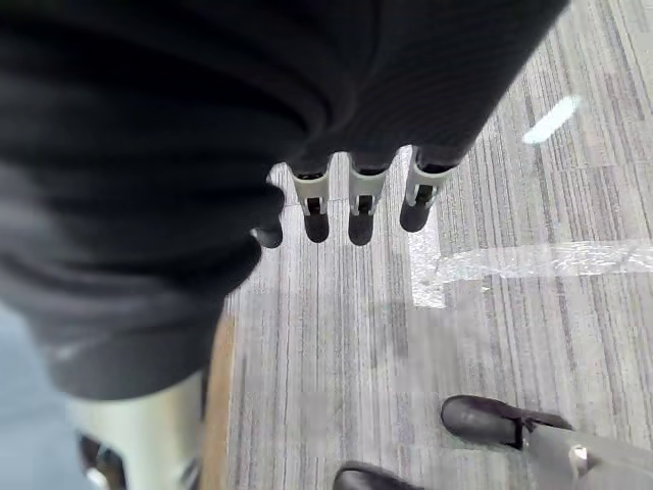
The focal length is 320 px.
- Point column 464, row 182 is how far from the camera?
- roughly 578 millimetres
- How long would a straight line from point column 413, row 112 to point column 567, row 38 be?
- roughly 739 millimetres
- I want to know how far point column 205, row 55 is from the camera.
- roughly 48 millimetres
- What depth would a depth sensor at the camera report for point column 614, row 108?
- roughly 531 millimetres
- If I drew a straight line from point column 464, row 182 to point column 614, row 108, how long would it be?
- roughly 262 millimetres
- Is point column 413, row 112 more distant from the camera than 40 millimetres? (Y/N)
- Y
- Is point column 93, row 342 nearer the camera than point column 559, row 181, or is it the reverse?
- point column 93, row 342
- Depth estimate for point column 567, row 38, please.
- roughly 566 millimetres
